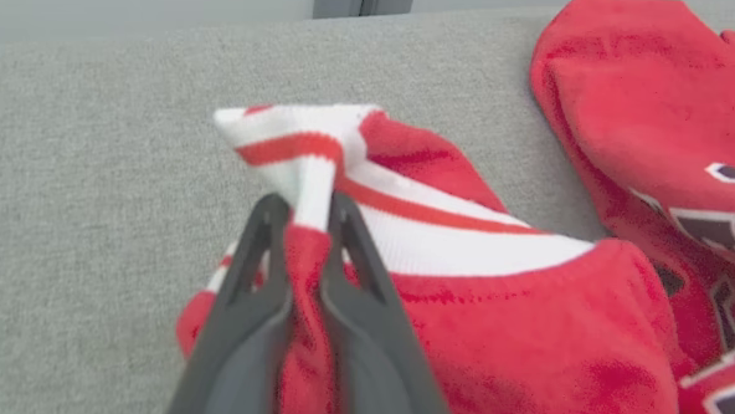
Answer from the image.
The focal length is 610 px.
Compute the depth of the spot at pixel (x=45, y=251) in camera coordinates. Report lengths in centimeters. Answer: approximately 20.8 centimeters
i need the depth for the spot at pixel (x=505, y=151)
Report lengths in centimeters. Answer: approximately 27.1 centimeters
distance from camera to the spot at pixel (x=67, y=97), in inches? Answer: approximately 10.5 inches
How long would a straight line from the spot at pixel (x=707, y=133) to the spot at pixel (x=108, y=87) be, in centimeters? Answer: approximately 25.6 centimeters
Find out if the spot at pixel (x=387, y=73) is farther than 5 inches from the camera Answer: yes
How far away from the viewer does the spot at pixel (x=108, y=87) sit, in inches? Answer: approximately 10.9 inches
